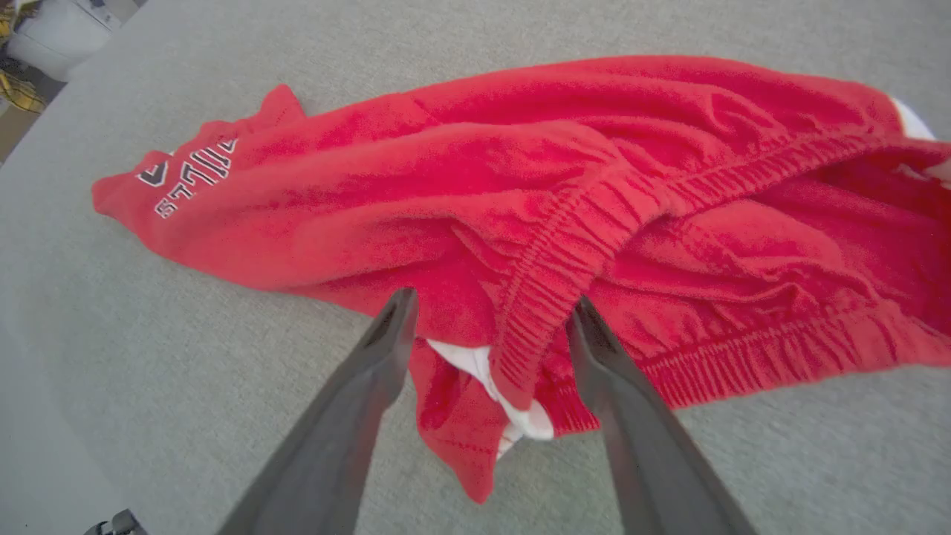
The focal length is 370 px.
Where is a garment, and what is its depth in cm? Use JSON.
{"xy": [520, 171], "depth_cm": 12.1}
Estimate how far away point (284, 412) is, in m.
0.158
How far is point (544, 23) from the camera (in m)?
0.200
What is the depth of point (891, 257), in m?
0.116
